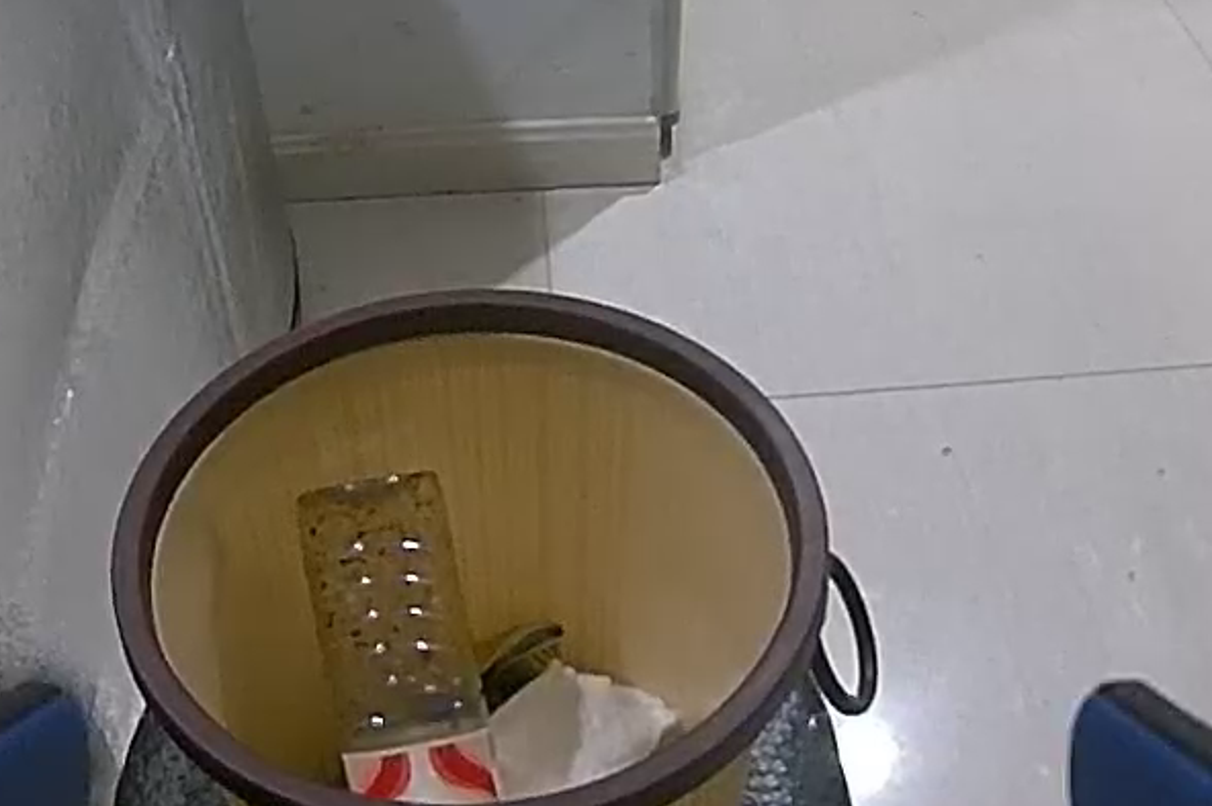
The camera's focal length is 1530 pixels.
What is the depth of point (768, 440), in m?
0.549
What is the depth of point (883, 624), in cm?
110.8
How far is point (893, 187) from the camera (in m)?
1.490
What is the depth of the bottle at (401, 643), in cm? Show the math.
True span ≈ 5.9 cm
Edge pixels: (322, 658), (467, 632)
Span in the image = √((467 − 322)² + (658 − 632)²) = 147 px
Distance = focal length × true span / span in the image = 1530 × 5.9 / 147 = 61.4 cm
